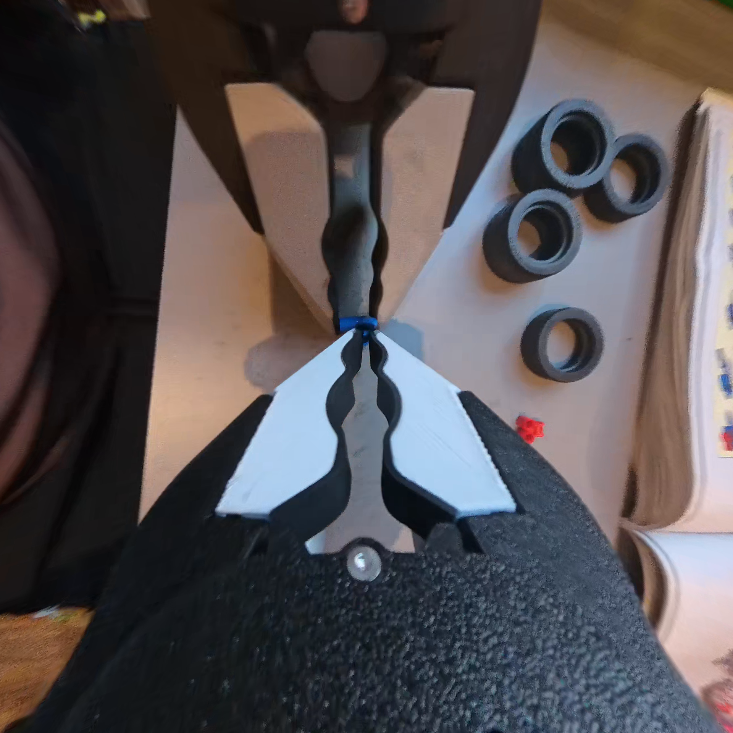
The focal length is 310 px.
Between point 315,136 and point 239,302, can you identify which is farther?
point 239,302

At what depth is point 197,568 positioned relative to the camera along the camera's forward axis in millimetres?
54

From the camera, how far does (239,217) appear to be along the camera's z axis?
0.153m

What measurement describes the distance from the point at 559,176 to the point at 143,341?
11.11 inches

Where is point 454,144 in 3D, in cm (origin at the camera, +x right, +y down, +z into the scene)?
(2.7, -6.7, 9.4)

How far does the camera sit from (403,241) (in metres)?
0.115

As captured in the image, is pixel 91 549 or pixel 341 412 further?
pixel 91 549

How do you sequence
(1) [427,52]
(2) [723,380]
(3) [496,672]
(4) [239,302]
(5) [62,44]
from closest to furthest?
1. (3) [496,672]
2. (1) [427,52]
3. (4) [239,302]
4. (2) [723,380]
5. (5) [62,44]

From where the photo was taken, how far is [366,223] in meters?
0.162

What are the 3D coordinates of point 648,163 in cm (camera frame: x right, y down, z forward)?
(15.7, -11.3, 17.1)

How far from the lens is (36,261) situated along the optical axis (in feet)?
0.577

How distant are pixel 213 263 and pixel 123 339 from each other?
5.16 inches

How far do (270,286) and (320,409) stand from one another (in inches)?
3.72

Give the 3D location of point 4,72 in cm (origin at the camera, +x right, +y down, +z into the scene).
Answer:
(-23.7, -19.2, 20.1)

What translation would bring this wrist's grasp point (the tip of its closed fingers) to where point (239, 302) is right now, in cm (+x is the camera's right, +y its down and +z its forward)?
(-6.4, -1.8, 0.4)

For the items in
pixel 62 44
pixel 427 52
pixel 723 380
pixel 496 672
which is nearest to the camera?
pixel 496 672

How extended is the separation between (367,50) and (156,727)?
14.8 centimetres

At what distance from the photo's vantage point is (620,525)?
0.204 metres

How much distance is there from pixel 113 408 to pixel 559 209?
315 mm

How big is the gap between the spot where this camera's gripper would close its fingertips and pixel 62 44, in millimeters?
292

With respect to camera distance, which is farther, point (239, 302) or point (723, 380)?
point (723, 380)

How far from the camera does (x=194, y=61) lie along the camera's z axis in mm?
76

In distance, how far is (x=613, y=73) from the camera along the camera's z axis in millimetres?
173

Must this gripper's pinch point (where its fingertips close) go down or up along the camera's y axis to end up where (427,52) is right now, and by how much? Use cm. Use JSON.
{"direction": "up", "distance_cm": 7.1}

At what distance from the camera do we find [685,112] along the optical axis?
182 mm

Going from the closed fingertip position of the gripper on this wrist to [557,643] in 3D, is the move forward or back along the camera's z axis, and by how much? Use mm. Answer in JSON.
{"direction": "back", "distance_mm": 110}

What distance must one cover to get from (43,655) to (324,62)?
4.497ft
